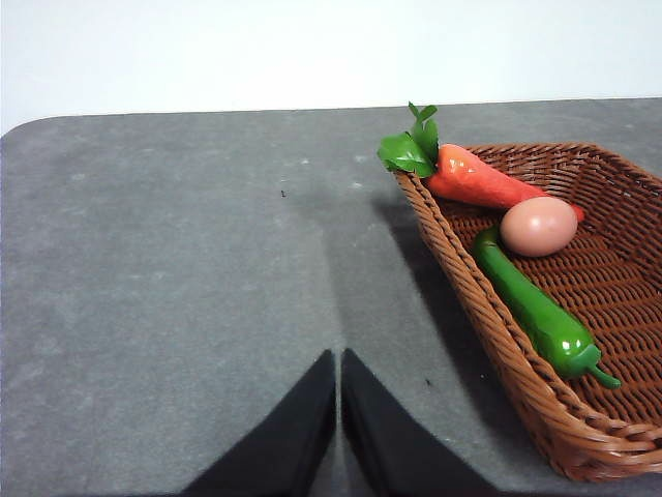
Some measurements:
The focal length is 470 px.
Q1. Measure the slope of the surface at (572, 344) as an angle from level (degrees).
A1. 28°

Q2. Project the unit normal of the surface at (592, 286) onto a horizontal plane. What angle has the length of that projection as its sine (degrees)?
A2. 0°

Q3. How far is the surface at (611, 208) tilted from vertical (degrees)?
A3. 22°

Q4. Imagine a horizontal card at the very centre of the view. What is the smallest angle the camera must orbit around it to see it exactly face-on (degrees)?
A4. 57°

